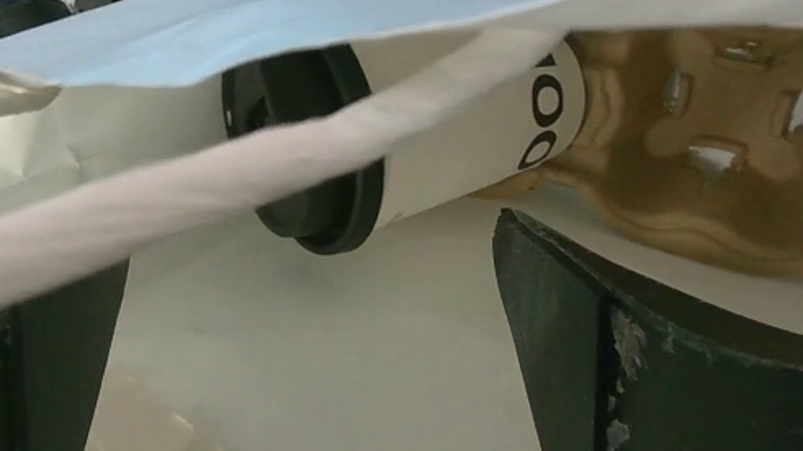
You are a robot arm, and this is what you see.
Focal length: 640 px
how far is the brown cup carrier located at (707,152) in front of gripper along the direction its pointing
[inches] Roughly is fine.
3

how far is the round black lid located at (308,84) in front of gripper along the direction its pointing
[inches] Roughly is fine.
2

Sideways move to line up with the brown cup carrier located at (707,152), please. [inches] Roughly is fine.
right by 6

